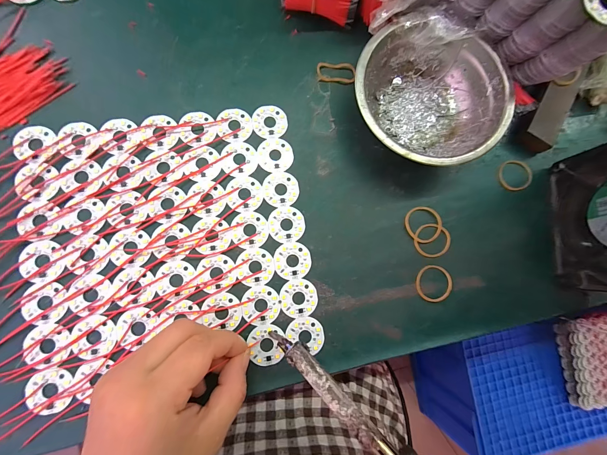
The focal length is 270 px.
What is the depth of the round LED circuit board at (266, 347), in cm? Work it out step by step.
Edges: (266, 324), (266, 366)
Actual size ~ 3.4 cm
Apparent size = 366 - 324 = 42 px
Depth = focal length * actual size / apparent size = 270 * 3.4 / 42 = 21.9 cm
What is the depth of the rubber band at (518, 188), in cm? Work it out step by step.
Edges: (497, 176), (532, 176)
Actual size ~ 3.4 cm
Apparent size = 532 - 497 = 35 px
Depth = focal length * actual size / apparent size = 270 * 3.4 / 35 = 26.2 cm
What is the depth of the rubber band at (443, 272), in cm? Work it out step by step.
Edges: (434, 265), (434, 303)
Actual size ~ 3.3 cm
Apparent size = 303 - 265 = 38 px
Depth = focal length * actual size / apparent size = 270 * 3.3 / 38 = 23.4 cm
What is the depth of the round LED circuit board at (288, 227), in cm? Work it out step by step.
Edges: (268, 224), (305, 224)
Actual size ~ 3.1 cm
Apparent size = 305 - 268 = 37 px
Depth = focal length * actual size / apparent size = 270 * 3.1 / 37 = 22.6 cm
